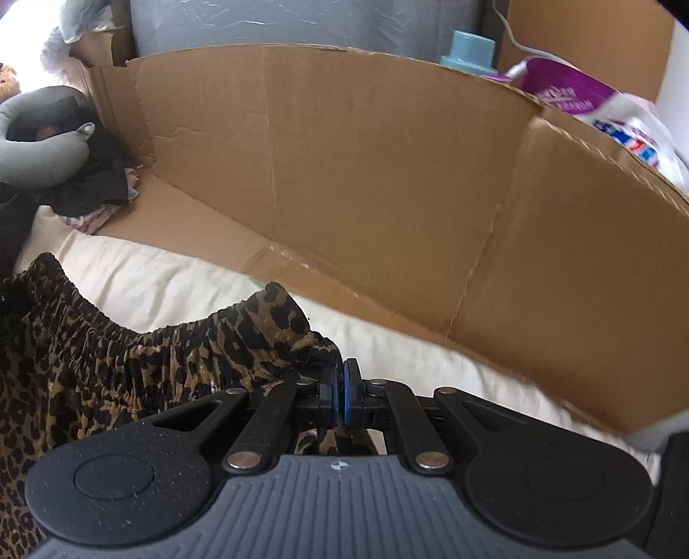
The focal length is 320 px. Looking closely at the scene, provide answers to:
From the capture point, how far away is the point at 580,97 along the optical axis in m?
0.145

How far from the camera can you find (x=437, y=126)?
173 millimetres

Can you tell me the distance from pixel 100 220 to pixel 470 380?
531 millimetres

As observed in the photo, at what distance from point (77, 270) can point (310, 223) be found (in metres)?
0.299

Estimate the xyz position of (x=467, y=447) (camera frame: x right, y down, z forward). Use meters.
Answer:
(0.029, 0.037, 0.065)

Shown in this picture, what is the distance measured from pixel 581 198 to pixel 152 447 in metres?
0.187

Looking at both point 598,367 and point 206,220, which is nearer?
point 598,367

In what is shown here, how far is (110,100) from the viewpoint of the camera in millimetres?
378

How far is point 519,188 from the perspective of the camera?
142 millimetres

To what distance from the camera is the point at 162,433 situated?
6.1cm

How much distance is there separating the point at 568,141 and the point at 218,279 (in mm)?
300

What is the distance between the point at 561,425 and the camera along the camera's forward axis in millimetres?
192

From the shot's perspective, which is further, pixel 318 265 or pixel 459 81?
pixel 318 265

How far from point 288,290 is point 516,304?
212 millimetres

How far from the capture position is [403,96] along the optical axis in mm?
173

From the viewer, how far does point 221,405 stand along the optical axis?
0.078m

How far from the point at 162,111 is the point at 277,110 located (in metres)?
0.243

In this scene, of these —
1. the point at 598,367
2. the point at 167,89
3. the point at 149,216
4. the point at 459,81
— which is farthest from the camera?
the point at 149,216

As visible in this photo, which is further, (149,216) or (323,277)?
(149,216)

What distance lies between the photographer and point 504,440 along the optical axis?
60 millimetres

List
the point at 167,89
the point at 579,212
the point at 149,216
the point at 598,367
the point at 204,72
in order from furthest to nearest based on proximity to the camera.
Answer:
the point at 149,216 → the point at 167,89 → the point at 204,72 → the point at 598,367 → the point at 579,212

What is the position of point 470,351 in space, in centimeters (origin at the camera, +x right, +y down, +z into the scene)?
(11.4, 5.4, 26.7)

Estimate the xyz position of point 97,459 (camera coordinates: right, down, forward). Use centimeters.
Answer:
(-5.2, 3.6, 4.6)
